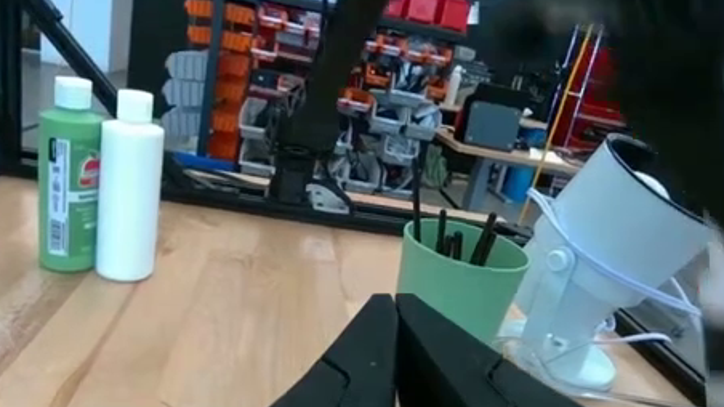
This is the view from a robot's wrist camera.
In the real scene, pixel <233, 63> and pixel <394, 93> are separated by 0.786 metres, point to point.
In the real scene, pixel <591, 204> and pixel <652, 268> are separated by 0.064 metres, point to point.
In the real scene, pixel <268, 183> and pixel <446, 274> are separated by 0.471 metres, point to point.
